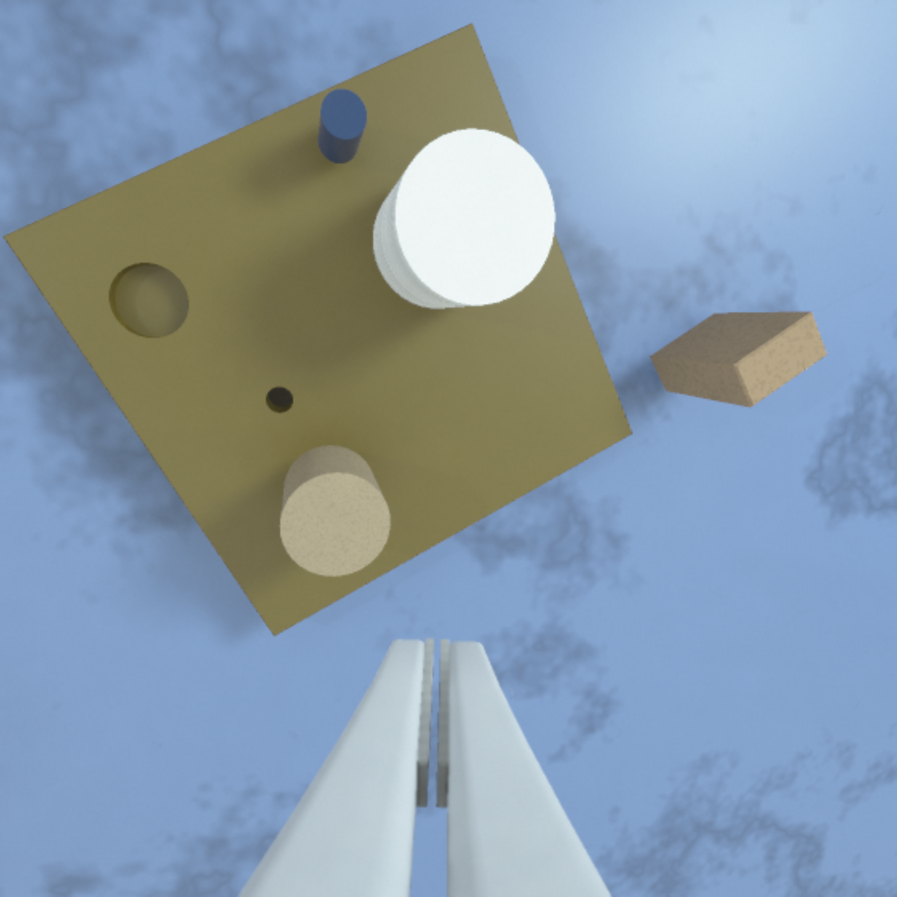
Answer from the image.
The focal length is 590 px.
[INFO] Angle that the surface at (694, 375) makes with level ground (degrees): 90
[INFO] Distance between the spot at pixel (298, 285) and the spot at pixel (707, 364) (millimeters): 143
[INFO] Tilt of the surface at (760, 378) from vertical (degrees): 90
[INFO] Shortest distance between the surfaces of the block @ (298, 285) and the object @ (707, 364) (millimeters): 28
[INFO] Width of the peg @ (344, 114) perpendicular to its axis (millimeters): 12
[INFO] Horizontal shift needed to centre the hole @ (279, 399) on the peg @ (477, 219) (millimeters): 73
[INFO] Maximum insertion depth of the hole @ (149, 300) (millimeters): 6
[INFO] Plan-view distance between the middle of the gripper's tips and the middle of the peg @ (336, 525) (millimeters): 13
